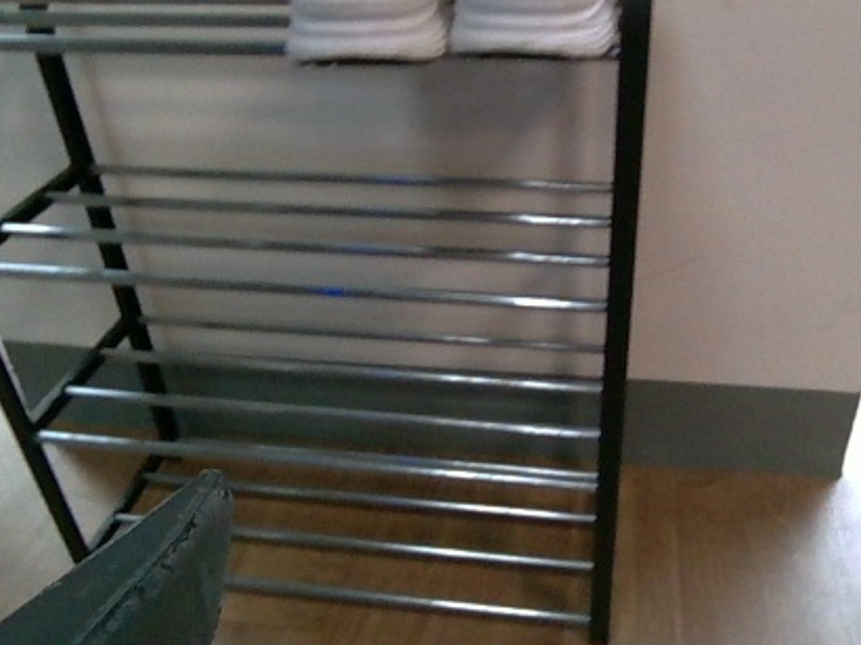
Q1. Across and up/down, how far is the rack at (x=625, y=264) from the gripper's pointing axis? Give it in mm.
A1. right by 57 and down by 144

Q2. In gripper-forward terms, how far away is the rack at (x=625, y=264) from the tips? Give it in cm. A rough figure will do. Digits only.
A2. 35

